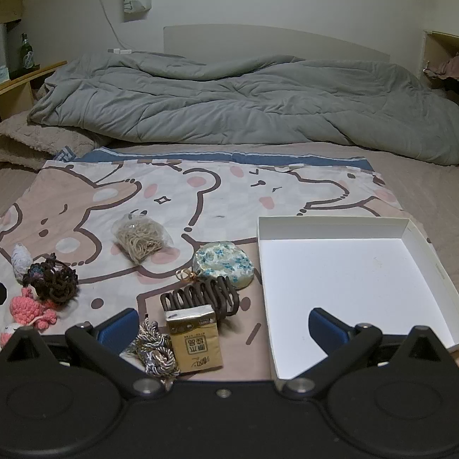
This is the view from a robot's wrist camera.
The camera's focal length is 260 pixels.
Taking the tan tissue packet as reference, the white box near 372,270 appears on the right side in the photo.
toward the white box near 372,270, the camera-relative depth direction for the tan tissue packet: farther
